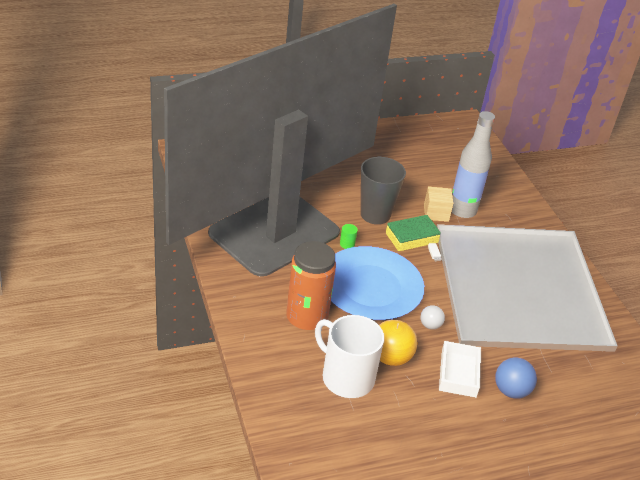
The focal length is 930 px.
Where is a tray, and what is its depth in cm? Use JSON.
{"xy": [522, 289], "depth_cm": 175.0}
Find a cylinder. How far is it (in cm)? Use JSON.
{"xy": [348, 236], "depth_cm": 177.0}
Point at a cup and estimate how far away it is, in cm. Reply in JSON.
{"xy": [377, 193], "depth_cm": 179.3}
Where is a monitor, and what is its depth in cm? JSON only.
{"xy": [272, 138], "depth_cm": 163.0}
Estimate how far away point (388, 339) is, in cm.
153.4
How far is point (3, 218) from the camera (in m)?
2.769
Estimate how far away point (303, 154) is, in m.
1.675
